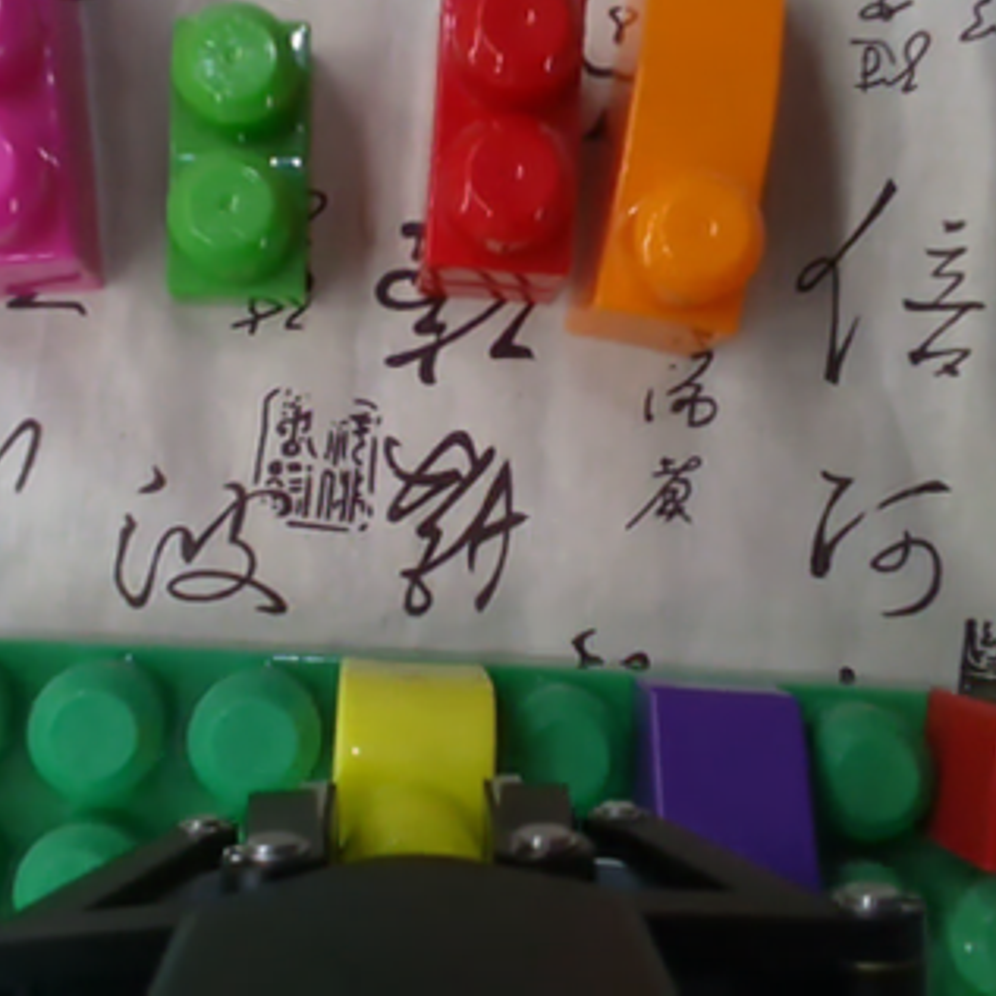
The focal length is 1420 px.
Operator: The length of the green block at column 240, row 190 is what? A rough figure will do.
Robot: My estimate is 6 cm.
Operator: I want to know how far the orange brick at column 686, row 230 is from the camera. A rough figure will do.
Robot: I'd say 28 cm.
Operator: need width of the green block at column 240, row 190
A rough figure will do.
Robot: Around 3 cm, I'd say.
